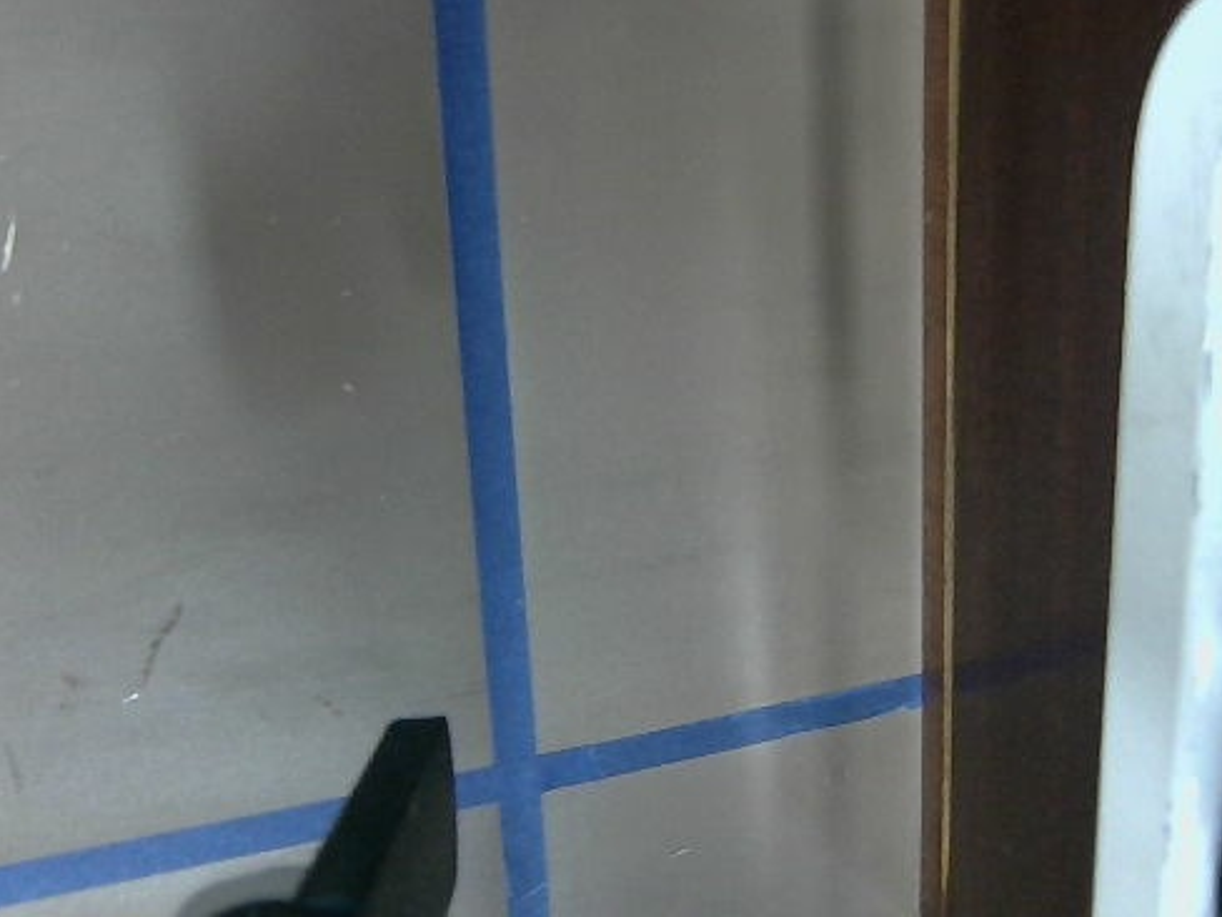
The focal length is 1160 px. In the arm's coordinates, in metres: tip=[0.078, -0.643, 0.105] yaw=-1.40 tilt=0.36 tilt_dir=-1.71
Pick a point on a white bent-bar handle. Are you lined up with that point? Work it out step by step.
White bent-bar handle: at (1188, 464)
Spot straight below the gripper: (600, 478)
Error right in the image: about 0.034 m
Error up in the image: about 0.046 m
Image right, in the arm's axes = (cos(yaw), sin(yaw)) = (cos(-1.40), sin(-1.40)) = (0.170, -0.985)
Image up, in the arm's axes = (-sin(yaw), cos(yaw)) = (0.985, 0.170)
Move = error right * image right + error up * image up = 0.034 * (0.170, -0.985) + 0.046 * (0.985, 0.170) = (0.051, -0.026) m
Goal = tip + move = (0.078, -0.643) + (0.051, -0.026) = (0.129, -0.669) m
Distance to move = sqrt(0.051^2 + (-0.026)^2) = 0.057 m
Lined up (within 0.02 m)? 0.057 >= 0.02, so no
